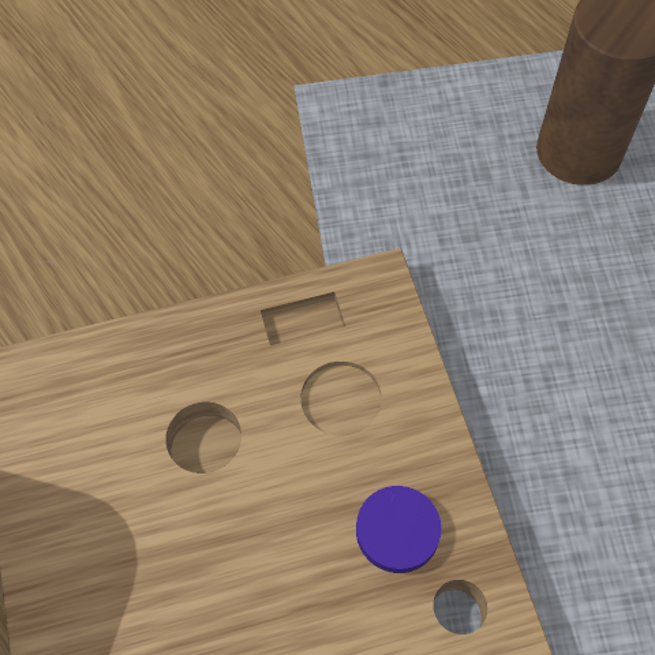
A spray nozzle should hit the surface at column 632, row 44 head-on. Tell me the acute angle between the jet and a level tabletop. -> Approx. 90°.
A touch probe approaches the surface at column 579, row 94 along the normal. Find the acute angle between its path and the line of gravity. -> Approx. 90°.
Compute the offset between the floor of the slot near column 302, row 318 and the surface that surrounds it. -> Approx. 0.2 inches.
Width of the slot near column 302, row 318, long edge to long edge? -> Approx. 0.6 inches.
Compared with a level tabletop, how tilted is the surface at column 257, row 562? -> Approx. 0°.
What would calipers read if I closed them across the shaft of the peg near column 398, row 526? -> Approx. 1.1 inches.
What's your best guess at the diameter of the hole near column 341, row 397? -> Approx. 1.2 inches.
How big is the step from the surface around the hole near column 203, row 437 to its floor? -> Approx. 0.5 inches.
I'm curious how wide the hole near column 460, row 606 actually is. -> Approx. 0.7 inches.
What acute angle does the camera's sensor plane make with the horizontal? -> Approx. 27°.
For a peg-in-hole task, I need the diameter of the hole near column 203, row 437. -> Approx. 1.1 inches.
